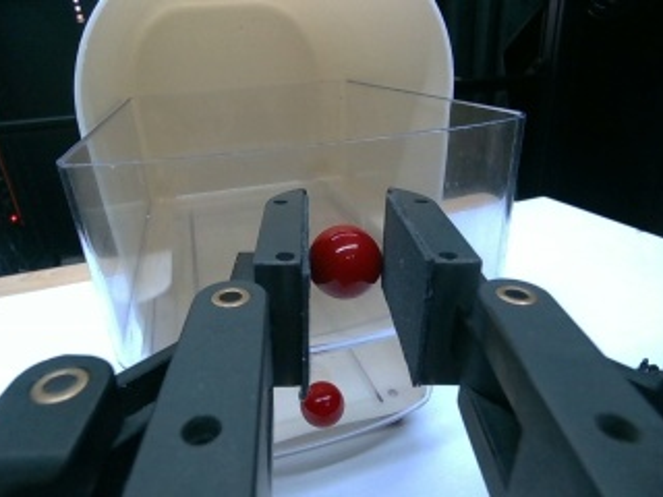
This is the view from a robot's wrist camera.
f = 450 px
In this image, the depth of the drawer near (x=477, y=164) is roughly 107 millimeters.
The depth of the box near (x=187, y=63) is 274 millimeters.
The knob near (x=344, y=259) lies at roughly 97 millimeters from the camera.
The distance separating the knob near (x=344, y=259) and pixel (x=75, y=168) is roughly 57 millimeters.
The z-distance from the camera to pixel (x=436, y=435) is 231 millimeters.
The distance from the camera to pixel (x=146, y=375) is 70 millimeters.
